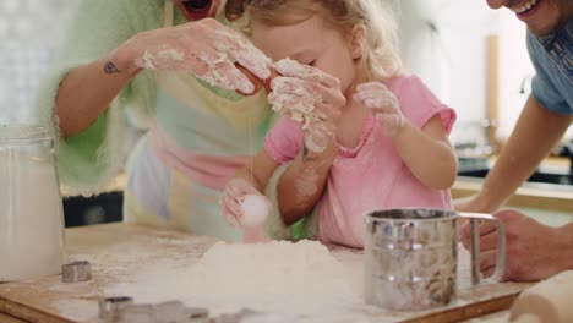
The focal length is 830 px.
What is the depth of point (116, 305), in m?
1.07
